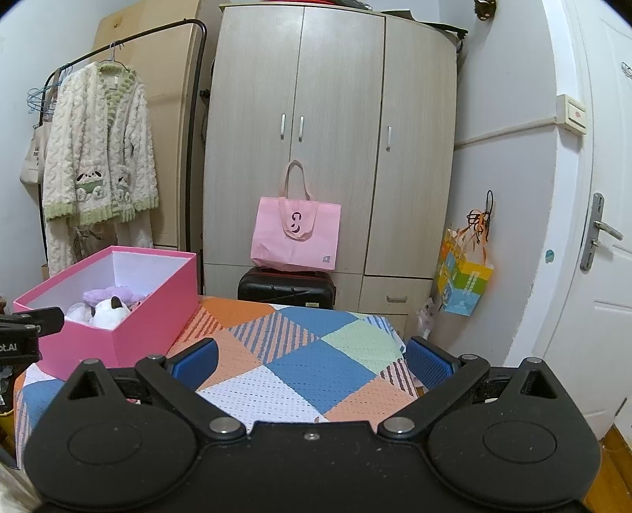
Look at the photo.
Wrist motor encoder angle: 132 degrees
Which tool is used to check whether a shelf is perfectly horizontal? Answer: A spirit level
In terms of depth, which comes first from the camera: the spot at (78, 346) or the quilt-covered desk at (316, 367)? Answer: spot at (78, 346)
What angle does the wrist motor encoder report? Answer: The wrist motor encoder reports 132 degrees.
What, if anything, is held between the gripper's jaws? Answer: The gripper isn't holding anything.
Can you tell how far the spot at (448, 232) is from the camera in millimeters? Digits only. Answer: 989
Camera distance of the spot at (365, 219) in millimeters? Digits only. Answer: 1189
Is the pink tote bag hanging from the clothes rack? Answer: No, it isn't.
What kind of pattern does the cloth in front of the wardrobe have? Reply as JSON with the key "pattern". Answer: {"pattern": "patchwork"}
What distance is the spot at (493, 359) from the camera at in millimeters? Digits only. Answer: 743
